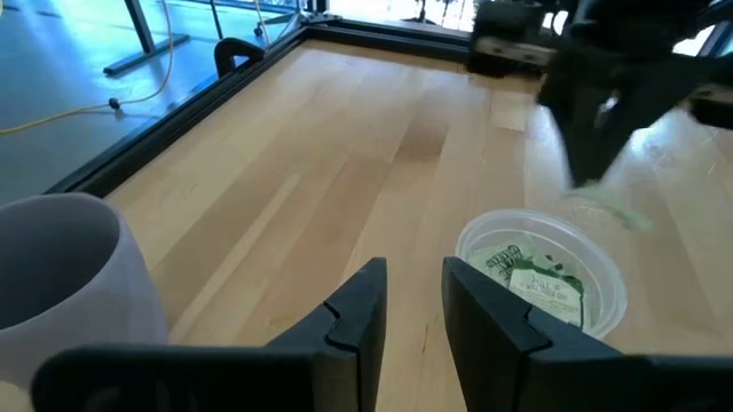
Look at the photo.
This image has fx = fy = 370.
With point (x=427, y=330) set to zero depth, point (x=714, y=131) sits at 23.7cm.
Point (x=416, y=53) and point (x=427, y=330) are 52.3cm apart.
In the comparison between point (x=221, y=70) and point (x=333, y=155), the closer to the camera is point (x=333, y=155).
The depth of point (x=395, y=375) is 23.4cm.
